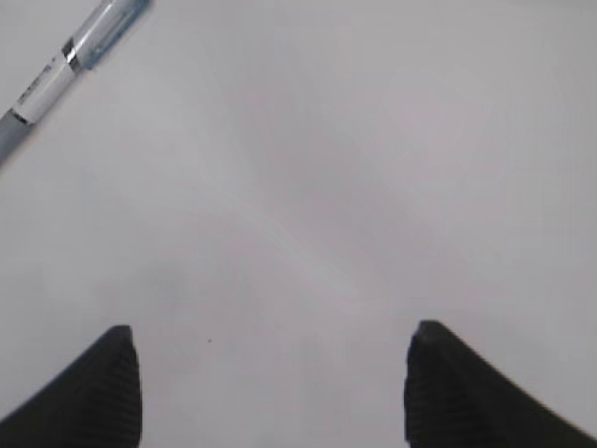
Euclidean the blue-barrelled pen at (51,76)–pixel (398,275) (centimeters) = 18.2
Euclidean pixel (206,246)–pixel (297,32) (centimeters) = 10.7
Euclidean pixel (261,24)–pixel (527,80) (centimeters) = 12.5
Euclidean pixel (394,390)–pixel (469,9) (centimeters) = 18.2
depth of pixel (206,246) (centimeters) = 27.8
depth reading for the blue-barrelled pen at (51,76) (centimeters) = 25.5
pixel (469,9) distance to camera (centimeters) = 27.2
